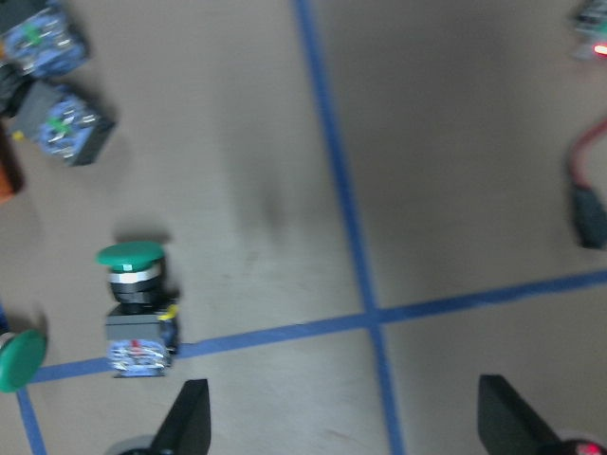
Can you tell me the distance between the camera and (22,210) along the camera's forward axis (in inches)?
11.72

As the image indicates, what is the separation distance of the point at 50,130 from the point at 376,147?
0.704ft

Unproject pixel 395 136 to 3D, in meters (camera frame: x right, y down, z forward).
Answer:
(0.060, -0.062, 0.293)

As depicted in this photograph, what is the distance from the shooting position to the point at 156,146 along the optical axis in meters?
0.294

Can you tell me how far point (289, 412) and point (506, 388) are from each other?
0.692ft

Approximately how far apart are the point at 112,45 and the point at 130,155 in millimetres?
71

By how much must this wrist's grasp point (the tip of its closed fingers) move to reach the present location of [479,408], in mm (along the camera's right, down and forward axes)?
(45, 2, -15)

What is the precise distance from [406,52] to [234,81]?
0.114 m

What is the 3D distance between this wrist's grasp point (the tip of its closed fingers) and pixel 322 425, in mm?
175

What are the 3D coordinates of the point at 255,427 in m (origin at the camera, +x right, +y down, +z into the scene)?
(-0.036, 0.141, 0.314)

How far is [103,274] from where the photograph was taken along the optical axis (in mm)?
302

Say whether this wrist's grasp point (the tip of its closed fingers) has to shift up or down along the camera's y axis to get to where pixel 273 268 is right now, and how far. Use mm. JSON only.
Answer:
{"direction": "up", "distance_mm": 30}

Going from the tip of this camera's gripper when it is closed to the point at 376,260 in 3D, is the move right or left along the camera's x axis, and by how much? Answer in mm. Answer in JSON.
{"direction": "right", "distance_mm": 36}

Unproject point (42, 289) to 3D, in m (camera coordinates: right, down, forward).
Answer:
(-0.183, 0.042, 0.304)

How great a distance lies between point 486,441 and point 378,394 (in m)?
0.179

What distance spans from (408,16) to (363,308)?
19.6 centimetres

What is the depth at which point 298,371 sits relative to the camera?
309mm

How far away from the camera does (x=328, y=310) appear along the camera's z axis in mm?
305

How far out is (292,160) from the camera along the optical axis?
0.968ft

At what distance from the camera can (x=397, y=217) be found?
29.8 cm

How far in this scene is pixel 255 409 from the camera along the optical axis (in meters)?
0.313

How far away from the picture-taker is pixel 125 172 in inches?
11.62
